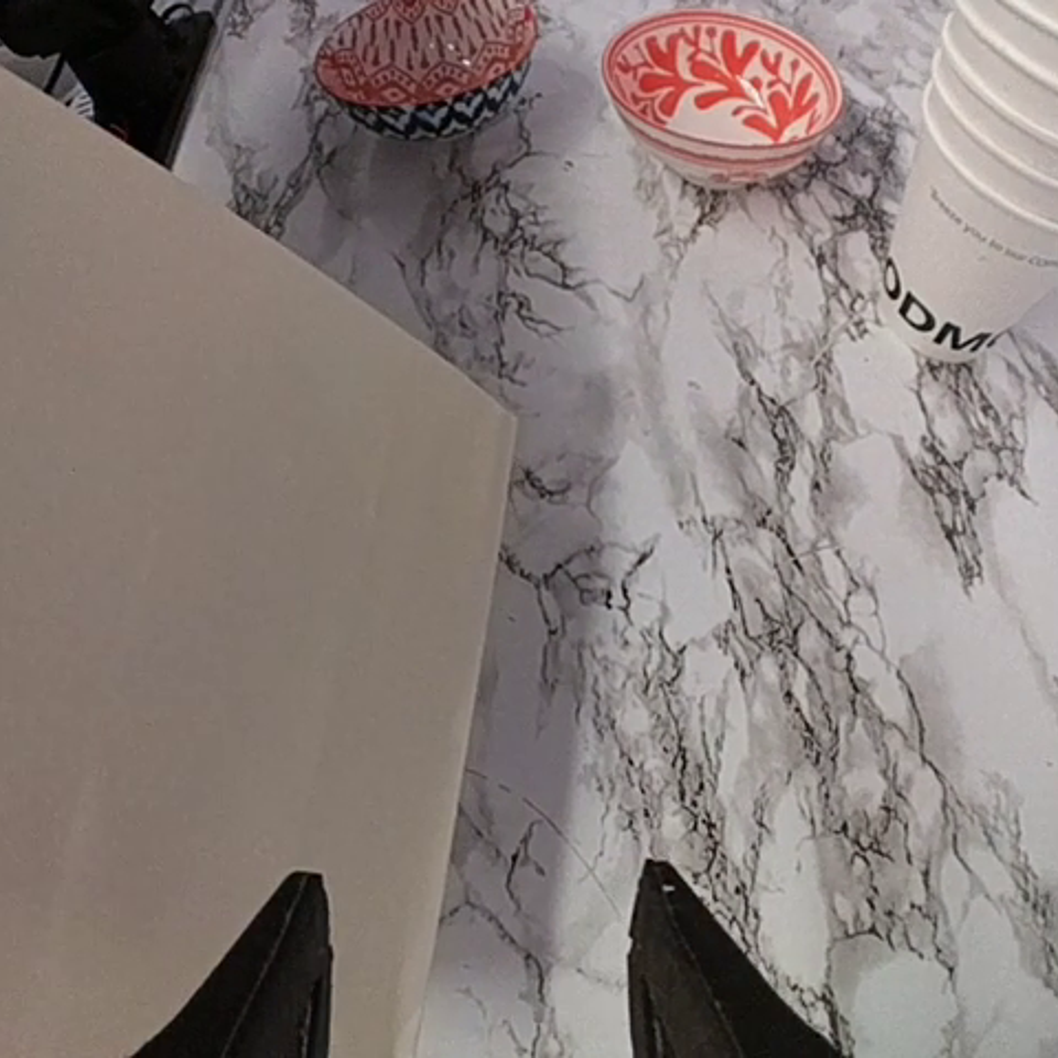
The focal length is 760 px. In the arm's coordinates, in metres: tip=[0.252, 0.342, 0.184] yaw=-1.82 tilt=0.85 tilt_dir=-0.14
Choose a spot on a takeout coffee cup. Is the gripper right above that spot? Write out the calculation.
Takeout coffee cup: at (970, 263)
Where the gripper would land: (538, 851)
Offset right in the picture ≈ 0.177 m
Offset up in the picture ≈ 0.186 m
Picture right, in the arm's axes = (cos(yaw), sin(yaw)) = (cos(-1.82), sin(-1.82)) = (-0.247, -0.969)
Picture up, in the arm's axes = (-sin(yaw), cos(yaw)) = (0.969, -0.247)
Move = offset right * picture right + offset up * picture up = 0.177 * (-0.247, -0.969) + 0.186 * (0.969, -0.247) = (0.137, -0.217) m
Goal = tip + move = (0.252, 0.342) + (0.137, -0.217) = (0.389, 0.125) m
Length of the move = sqrt(0.137^2 + (-0.217)^2) = 0.257 m
Lined up (within 0.02 m)? 0.257 >= 0.02, so no
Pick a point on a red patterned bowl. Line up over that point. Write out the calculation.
Red patterned bowl: at (417, 67)
Where the gripper would land: (538, 851)
Offset right in the picture ≈ -0.047 m
Offset up in the picture ≈ 0.404 m
Picture right, in the arm's axes = (cos(yaw), sin(yaw)) = (cos(-1.82), sin(-1.82)) = (-0.247, -0.969)
Picture up, in the arm's axes = (-sin(yaw), cos(yaw)) = (0.969, -0.247)
Move = offset right * picture right + offset up * picture up = -0.047 * (-0.247, -0.969) + 0.404 * (0.969, -0.247) = (0.403, -0.054) m
Goal = tip + move = (0.252, 0.342) + (0.403, -0.054) = (0.655, 0.288) m
Length of the move = sqrt(0.403^2 + (-0.054)^2) = 0.407 m
Lined up before moving (within 0.02 m)? 0.407 >= 0.02, so no
